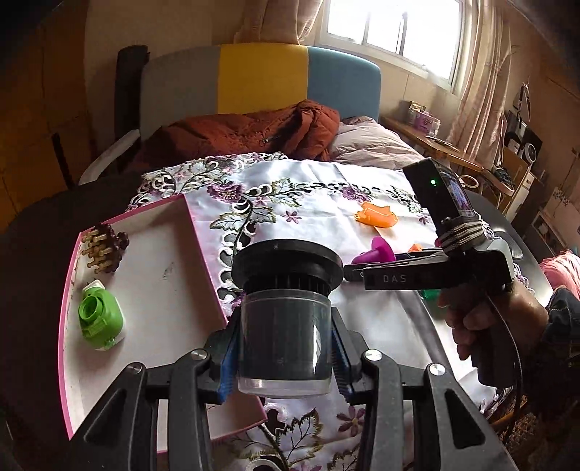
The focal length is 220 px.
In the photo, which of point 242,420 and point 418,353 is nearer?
point 242,420

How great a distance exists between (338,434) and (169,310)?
196mm

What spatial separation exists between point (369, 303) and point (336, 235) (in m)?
0.112

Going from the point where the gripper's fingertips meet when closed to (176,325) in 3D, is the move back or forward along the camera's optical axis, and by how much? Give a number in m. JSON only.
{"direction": "forward", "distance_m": 0.061}

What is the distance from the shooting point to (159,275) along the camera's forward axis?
22.8 cm

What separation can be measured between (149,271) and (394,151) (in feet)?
2.412

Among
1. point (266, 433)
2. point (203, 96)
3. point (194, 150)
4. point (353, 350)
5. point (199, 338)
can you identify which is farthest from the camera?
point (203, 96)

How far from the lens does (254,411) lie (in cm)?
14.5

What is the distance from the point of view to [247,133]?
0.645 m

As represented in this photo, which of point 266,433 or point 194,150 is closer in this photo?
point 266,433

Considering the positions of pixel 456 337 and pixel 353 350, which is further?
pixel 456 337

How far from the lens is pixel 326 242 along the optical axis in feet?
0.962

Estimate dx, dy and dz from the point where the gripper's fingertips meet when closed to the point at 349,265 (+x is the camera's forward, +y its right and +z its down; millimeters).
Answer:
(110, 71, -21)

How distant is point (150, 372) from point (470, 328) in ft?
0.699

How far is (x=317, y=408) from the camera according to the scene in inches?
5.91

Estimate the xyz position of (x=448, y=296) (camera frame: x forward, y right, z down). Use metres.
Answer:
(0.133, 0.123, 0.033)

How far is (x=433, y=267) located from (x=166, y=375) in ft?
0.548

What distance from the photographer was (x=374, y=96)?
80.9cm

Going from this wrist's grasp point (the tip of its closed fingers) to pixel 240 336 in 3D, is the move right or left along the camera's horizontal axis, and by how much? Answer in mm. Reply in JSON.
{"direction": "left", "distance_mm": 20}

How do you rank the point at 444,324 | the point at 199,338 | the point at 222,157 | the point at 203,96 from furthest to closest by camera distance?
the point at 203,96
the point at 222,157
the point at 444,324
the point at 199,338

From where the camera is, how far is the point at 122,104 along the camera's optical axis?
2.206 ft

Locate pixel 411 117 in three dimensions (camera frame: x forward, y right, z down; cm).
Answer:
(107.2, 81.9, -87.6)

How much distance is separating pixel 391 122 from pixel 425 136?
0.214 m

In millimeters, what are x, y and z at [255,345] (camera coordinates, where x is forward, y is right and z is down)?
(85, -12, 37)

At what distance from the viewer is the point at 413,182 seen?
149mm

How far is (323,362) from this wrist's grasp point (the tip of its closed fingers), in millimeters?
51

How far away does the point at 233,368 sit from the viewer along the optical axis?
0.081 meters
